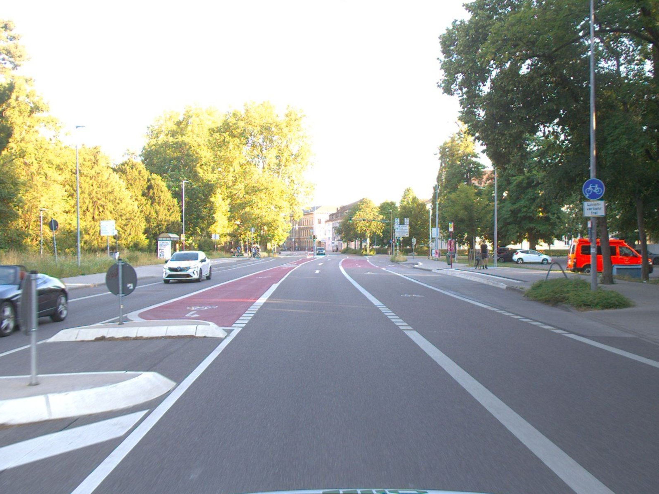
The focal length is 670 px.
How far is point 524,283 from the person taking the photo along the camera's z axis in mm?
27802

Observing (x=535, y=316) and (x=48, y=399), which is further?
(x=535, y=316)

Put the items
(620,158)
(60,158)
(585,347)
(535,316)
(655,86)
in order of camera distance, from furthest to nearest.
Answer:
1. (60,158)
2. (620,158)
3. (655,86)
4. (535,316)
5. (585,347)

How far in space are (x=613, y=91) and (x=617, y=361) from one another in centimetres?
1879

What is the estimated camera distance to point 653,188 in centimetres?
3019

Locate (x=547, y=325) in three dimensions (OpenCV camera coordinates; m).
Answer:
(4.60, 1.58, 13.96)

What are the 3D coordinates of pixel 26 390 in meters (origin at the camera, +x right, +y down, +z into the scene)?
(-2.91, 1.32, 6.45)

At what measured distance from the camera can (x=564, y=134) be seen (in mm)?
31203

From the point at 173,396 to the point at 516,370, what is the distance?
14.4ft

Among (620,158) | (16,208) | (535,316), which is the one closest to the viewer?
(535,316)

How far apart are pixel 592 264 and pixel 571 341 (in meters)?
30.6

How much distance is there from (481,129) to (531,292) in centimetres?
633

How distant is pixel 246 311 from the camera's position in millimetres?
16351

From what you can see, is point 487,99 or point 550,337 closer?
point 550,337

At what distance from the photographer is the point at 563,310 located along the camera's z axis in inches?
702

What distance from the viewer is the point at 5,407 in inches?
229

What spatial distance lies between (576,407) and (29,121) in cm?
6543

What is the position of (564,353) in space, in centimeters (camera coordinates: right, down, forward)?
(360, 156, 1014)

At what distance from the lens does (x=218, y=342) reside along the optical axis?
432 inches

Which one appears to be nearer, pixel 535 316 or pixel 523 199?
pixel 535 316

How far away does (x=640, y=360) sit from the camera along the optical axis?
31.6 ft

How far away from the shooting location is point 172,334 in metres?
11.4

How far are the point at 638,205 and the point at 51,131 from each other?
53.2m
